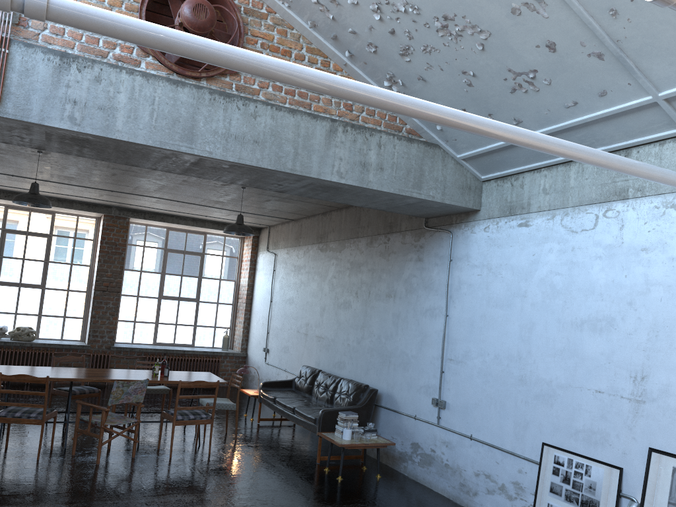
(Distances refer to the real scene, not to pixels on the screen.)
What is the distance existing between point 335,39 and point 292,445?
582cm

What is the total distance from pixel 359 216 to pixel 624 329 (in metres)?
5.33

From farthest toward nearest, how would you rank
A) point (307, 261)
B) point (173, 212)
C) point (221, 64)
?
point (173, 212), point (307, 261), point (221, 64)

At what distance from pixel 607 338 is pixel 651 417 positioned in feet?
2.46

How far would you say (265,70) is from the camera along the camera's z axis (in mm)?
2467

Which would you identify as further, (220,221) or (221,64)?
(220,221)

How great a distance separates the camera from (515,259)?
6.38 meters

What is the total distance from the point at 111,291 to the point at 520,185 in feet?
31.8

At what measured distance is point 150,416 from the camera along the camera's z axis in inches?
389

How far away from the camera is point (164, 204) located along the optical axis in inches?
475

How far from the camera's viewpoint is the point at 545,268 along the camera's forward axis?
19.6 feet

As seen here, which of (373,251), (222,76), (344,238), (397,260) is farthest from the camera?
(344,238)

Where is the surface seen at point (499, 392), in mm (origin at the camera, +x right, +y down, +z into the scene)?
(1753, 1509, 6358)

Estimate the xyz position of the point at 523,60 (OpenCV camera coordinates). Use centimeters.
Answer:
(158, -164, 498)

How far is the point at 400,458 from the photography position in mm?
7880

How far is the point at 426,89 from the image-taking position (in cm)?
600

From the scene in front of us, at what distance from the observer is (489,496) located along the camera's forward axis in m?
6.30

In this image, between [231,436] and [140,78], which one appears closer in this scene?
[140,78]

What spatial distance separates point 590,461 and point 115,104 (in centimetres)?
529

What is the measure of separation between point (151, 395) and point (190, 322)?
2812 millimetres

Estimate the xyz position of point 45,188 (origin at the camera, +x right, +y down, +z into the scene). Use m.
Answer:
(-5.64, -1.26, 11.30)

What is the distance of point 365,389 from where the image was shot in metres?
8.37

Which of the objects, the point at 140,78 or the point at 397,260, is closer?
the point at 140,78
